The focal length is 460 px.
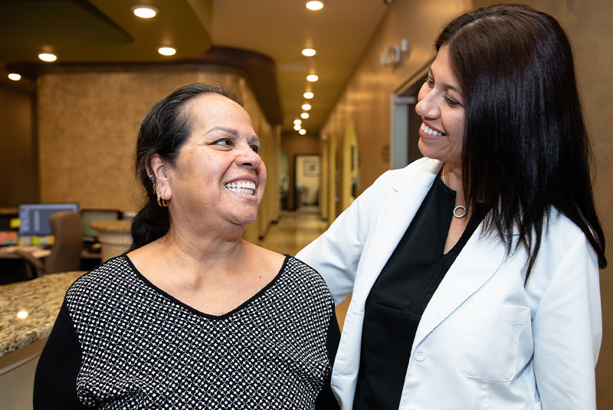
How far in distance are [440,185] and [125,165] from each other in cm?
628

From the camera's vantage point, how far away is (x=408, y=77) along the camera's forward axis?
13.1 ft

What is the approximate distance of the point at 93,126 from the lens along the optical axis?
6801 mm

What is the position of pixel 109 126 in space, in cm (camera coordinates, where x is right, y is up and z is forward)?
(-290, 115, 681)

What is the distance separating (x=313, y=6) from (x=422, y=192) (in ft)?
13.4

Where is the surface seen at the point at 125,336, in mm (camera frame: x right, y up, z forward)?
(-434, -314, 1107)

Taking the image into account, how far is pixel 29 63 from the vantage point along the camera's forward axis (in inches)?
258

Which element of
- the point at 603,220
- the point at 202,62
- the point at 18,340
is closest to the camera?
the point at 18,340

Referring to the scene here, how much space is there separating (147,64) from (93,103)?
3.28 feet

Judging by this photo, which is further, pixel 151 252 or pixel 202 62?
pixel 202 62

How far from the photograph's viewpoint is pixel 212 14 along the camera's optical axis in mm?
5320

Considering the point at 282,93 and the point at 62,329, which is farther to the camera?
the point at 282,93

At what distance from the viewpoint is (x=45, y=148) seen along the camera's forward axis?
6914mm

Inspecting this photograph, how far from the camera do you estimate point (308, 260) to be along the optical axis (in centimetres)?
155

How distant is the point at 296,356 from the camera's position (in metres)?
1.21

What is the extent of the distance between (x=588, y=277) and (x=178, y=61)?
655 centimetres

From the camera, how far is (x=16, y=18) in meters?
5.26

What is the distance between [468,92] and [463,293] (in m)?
0.47

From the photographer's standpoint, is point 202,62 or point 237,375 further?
point 202,62

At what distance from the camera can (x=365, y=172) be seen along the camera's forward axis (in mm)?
6504

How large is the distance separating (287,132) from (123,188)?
1405 centimetres

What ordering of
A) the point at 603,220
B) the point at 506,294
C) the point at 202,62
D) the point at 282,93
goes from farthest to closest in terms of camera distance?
1. the point at 282,93
2. the point at 202,62
3. the point at 603,220
4. the point at 506,294

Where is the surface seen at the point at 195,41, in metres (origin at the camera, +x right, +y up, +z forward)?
(-1.23, 1.82, 5.12)
